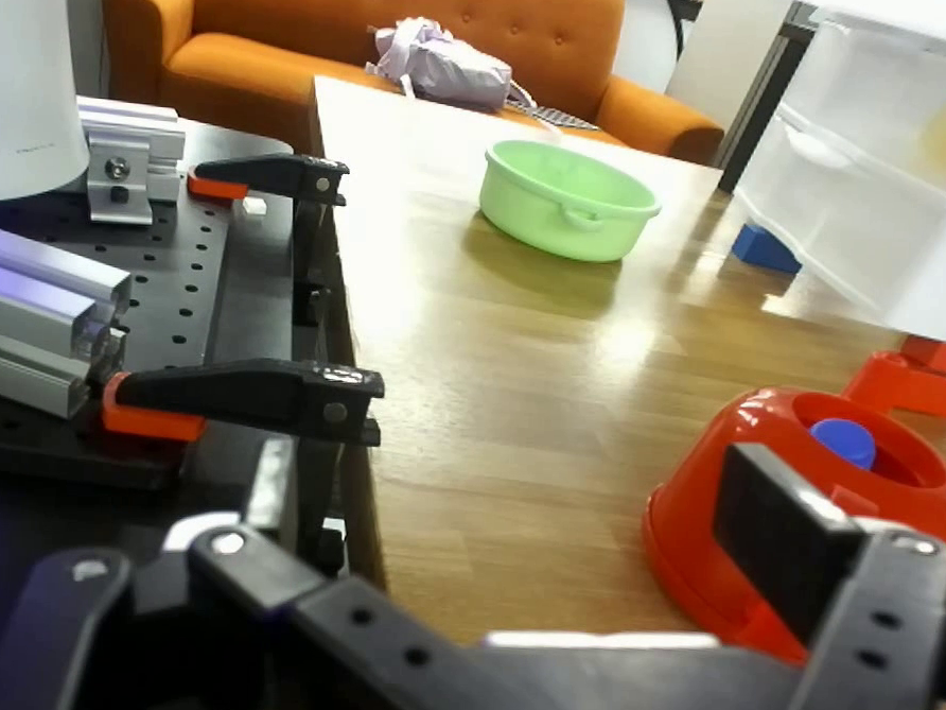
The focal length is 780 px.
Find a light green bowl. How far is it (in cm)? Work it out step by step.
Position in the image: (561, 201)
Edges: (487, 172), (639, 233)
Apparent size = sqrt((639 - 487)^2 + (233 - 172)^2) = 164 px
Actual size ≈ 13.3 cm
Depth = focal length * actual size / apparent size = 780 * 13.3 / 164 = 63.3 cm
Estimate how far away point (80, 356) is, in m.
0.288
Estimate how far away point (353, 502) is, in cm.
34.8
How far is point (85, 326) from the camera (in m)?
0.281
